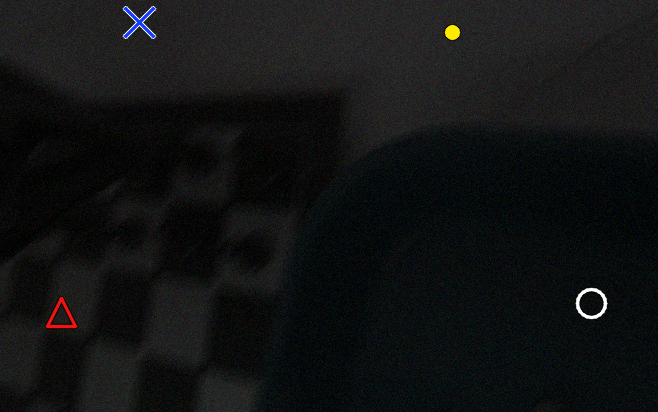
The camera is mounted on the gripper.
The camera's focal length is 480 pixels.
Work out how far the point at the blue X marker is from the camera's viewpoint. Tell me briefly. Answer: It's roughly 29.8 centimeters from the lens.
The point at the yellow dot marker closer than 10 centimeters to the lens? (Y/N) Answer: N
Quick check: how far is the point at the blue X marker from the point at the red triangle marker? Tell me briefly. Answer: Straight line: 17.4 centimeters.
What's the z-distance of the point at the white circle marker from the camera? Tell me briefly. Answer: Approximately 18.4 centimeters.
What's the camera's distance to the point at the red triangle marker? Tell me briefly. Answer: The depth is 24.6 centimeters.
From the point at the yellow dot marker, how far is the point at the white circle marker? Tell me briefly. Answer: It's about 12.0 centimeters.
